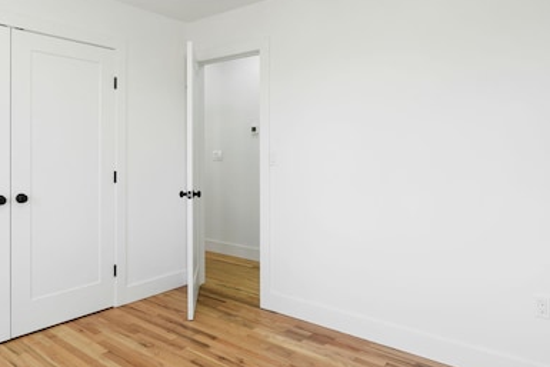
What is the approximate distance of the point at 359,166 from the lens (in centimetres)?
299

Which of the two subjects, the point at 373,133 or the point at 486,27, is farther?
the point at 373,133

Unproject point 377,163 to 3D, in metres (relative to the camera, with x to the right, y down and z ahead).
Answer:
(0.71, -0.15, 2.91)

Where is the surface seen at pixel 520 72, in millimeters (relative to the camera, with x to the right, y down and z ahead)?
(1377, -637, 2374)

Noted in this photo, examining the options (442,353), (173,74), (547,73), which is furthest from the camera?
(173,74)

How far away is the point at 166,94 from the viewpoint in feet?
12.5

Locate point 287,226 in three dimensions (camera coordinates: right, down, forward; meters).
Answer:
(0.09, 0.34, 3.39)

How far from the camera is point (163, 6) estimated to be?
348 cm

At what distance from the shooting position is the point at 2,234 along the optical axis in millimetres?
2744

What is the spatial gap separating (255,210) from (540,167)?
3.16 metres

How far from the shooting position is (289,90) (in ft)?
10.8

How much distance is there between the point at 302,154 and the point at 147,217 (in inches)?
61.0

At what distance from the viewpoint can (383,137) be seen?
113 inches

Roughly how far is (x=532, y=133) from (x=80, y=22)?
3214 millimetres

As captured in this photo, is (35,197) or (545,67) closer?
(545,67)

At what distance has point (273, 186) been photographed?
345 cm

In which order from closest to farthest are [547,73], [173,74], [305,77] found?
[547,73]
[305,77]
[173,74]

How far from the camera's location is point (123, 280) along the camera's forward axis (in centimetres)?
351

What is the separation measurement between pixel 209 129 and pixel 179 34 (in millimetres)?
1599

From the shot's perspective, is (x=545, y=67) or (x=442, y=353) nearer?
(x=545, y=67)

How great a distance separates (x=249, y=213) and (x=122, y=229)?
1857 millimetres

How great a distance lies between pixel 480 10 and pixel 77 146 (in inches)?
117

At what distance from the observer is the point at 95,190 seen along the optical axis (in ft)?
10.8
